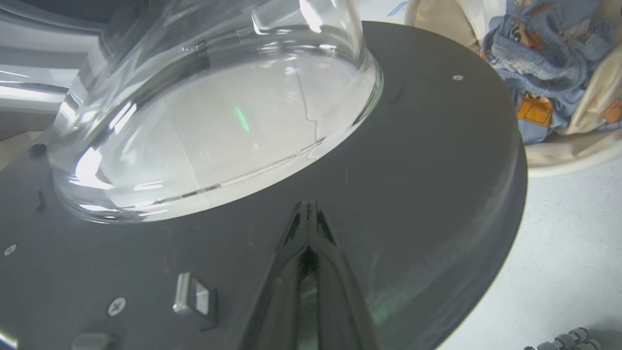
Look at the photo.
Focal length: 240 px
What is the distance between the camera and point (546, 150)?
Approximately 26.3 centimetres.

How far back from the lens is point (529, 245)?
Approximately 44.3 centimetres.

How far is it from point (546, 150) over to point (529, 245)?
Approximately 28.7 centimetres.

